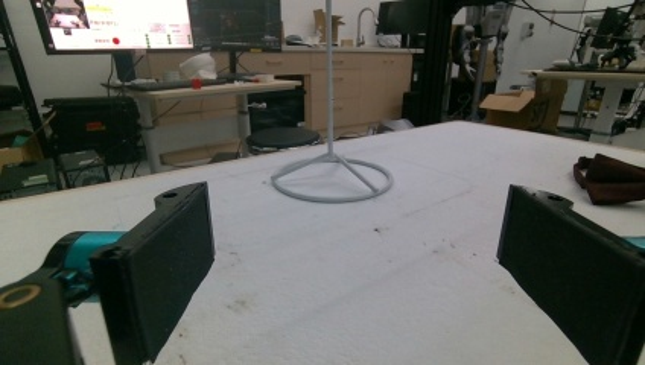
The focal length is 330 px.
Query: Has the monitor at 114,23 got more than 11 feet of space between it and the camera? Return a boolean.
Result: False
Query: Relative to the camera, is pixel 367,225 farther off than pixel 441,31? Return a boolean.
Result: False
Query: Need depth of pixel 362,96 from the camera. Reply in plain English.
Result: From where the picture was taken, pixel 362,96 is about 10.7 feet away.
